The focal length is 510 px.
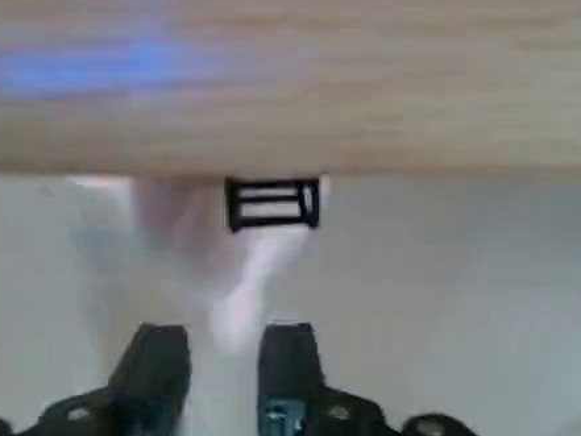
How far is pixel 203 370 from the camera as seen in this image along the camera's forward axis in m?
0.565

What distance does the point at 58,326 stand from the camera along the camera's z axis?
1.648 feet

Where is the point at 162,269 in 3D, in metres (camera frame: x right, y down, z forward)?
(-0.120, 0.048, 0.474)

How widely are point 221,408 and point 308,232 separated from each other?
0.272m

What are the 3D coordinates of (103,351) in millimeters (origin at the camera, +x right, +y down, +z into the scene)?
(-197, 139, 530)

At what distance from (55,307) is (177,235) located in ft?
0.493

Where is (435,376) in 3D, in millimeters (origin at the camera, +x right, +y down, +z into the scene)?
(169, 185, 618)

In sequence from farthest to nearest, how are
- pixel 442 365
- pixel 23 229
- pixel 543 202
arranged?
pixel 442 365 > pixel 543 202 > pixel 23 229

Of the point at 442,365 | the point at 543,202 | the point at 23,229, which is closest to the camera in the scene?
the point at 23,229

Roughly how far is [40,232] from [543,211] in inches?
18.06

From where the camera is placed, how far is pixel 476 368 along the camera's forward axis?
0.618 meters

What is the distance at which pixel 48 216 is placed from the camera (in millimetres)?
426

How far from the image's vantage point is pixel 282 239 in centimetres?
47.1

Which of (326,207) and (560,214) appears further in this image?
(560,214)

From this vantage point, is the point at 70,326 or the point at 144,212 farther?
the point at 70,326

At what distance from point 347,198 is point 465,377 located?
12.29 inches

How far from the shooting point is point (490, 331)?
58.1 centimetres

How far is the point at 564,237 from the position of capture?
512 mm

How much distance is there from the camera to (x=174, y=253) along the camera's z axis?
465 mm

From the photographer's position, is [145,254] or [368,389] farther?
[368,389]

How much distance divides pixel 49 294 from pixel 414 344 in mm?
386

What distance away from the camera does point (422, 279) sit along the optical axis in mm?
522
